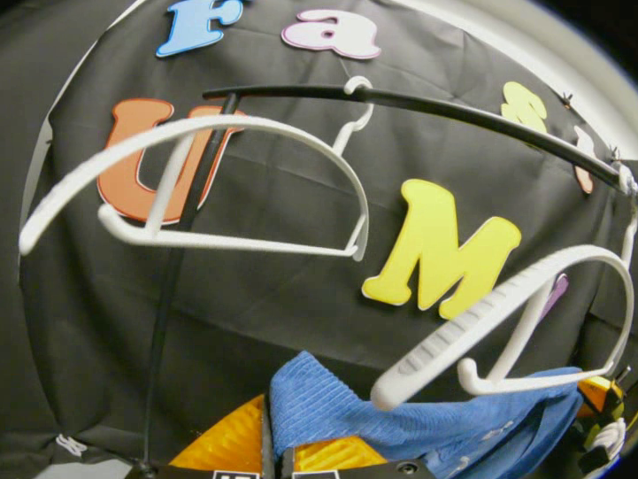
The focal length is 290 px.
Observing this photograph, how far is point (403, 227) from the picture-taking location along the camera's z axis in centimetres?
52.9

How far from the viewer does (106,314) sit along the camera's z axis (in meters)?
0.470

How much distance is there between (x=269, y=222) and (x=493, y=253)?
487 mm

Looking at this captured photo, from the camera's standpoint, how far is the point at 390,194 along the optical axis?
0.531 meters

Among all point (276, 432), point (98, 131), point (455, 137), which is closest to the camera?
point (276, 432)

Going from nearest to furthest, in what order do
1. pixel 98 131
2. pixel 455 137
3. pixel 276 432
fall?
pixel 276 432
pixel 98 131
pixel 455 137

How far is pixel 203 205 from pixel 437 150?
19.05 inches

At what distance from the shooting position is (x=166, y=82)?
0.439m

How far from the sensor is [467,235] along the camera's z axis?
564 millimetres

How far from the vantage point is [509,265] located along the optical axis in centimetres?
56.9

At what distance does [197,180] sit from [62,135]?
1.517ft

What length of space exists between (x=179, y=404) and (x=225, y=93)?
28.36 inches

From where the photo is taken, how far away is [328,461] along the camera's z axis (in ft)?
0.217

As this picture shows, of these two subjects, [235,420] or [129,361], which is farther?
[129,361]

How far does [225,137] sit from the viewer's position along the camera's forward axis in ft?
1.553

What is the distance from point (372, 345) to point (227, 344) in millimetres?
308

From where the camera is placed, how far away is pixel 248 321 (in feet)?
1.654

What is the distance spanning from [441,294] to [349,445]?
1.763ft

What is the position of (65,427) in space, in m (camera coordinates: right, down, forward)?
(-0.776, 0.644, 0.406)

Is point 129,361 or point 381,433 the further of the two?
point 129,361

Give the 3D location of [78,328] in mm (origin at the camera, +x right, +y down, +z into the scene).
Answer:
(-568, 224, 458)

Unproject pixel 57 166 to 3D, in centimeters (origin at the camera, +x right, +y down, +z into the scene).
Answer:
(-54.3, -21.0, 39.6)
